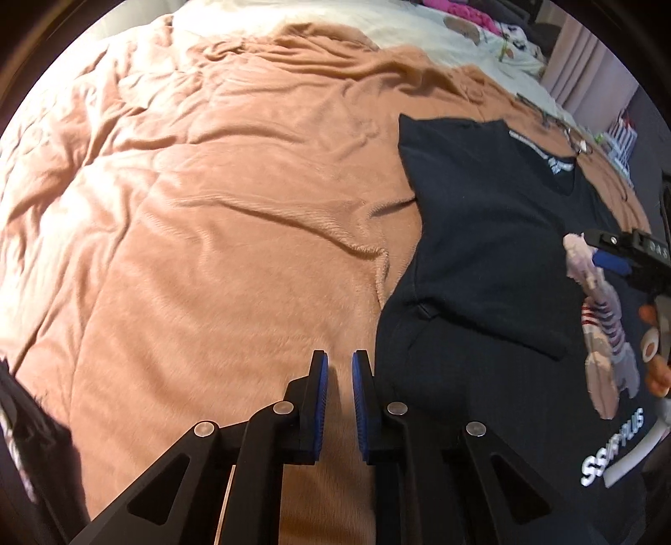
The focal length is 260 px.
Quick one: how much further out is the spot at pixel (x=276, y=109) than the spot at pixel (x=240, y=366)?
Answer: 9.3 cm
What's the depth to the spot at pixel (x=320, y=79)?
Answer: 24.8 cm
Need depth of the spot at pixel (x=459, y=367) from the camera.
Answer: 13.6 cm
